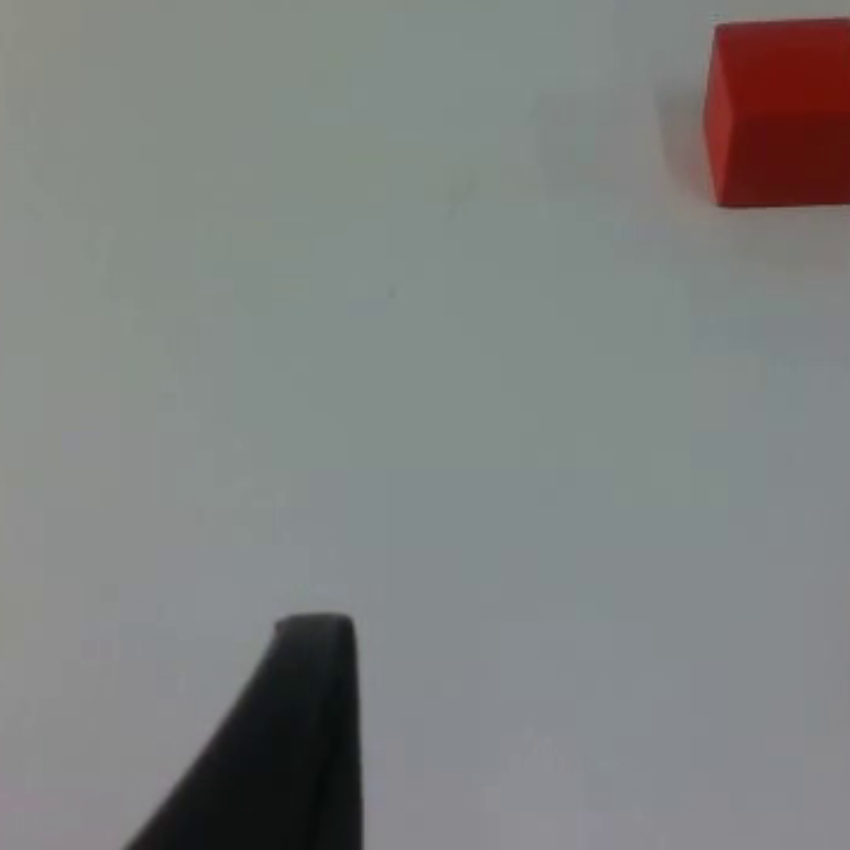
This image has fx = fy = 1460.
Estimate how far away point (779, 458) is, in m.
0.467
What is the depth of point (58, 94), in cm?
60.3
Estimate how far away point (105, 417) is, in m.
0.492
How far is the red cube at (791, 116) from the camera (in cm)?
52.1
